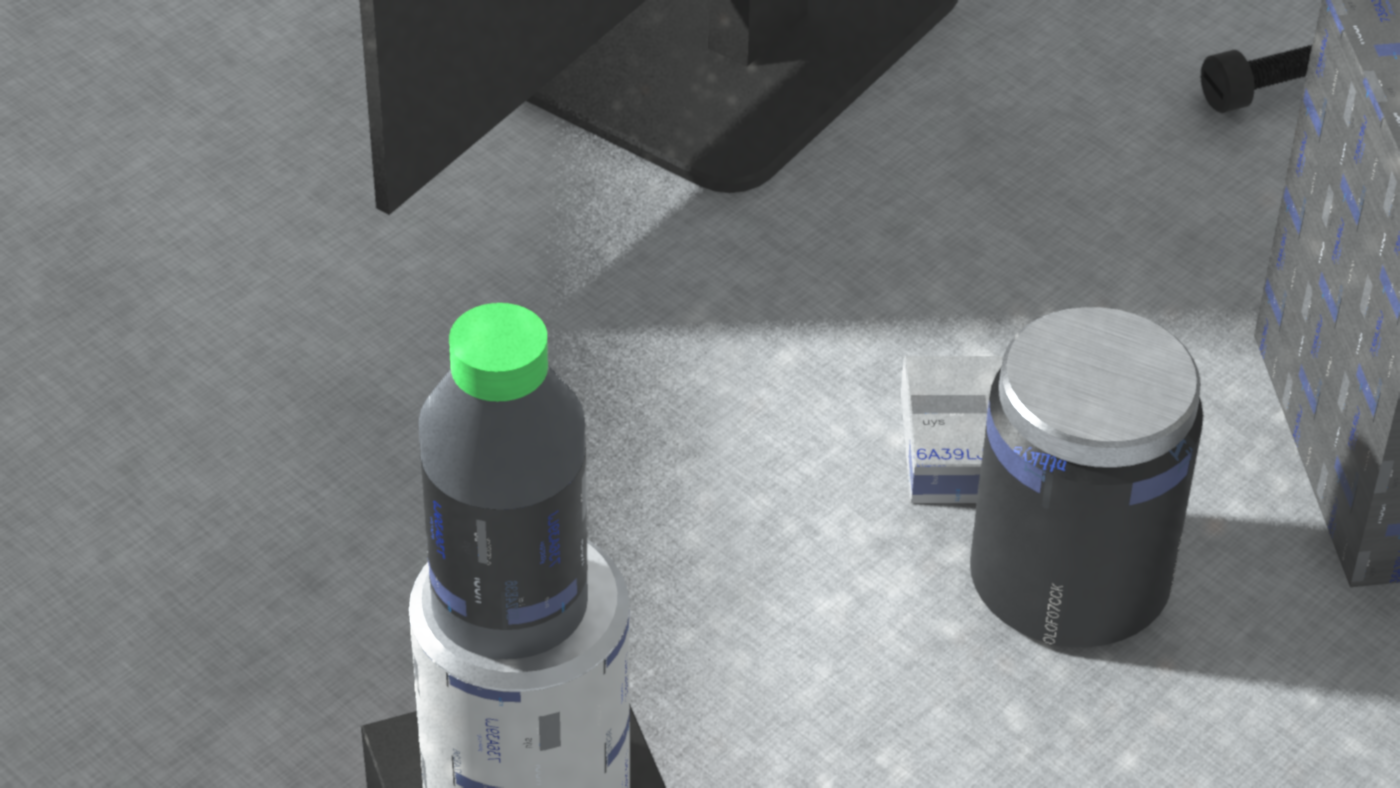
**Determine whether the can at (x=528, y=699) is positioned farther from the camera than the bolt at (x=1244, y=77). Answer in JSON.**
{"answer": false}

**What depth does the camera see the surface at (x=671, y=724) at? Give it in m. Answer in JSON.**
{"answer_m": 1.29}

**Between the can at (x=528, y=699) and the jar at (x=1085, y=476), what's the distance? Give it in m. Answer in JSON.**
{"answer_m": 0.32}

